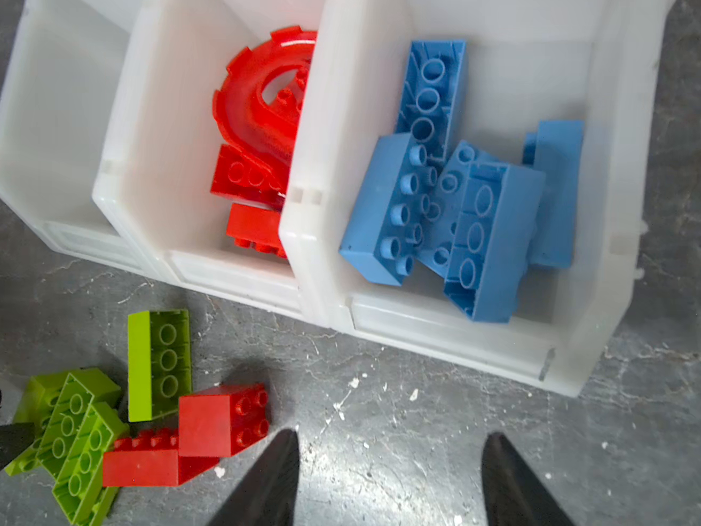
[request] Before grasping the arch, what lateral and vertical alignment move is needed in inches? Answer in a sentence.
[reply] To center the arch on the tool axis, the gripper moves 3.4 inches to the left and 2.7 inches up.
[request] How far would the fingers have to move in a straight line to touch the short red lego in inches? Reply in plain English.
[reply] Distance from the fingertips to the short red lego: 6.0 inches.
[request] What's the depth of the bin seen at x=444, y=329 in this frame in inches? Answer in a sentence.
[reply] Relative to the camera, the bin sits at a depth of 6.3 inches.
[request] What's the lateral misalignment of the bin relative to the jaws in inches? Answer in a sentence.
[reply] With respect to the gripper tips, the lateral displacement of the bin is 0.8 inches to the right.
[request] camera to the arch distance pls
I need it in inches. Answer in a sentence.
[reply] The camera sees the arch at a depth of 8.6 inches.
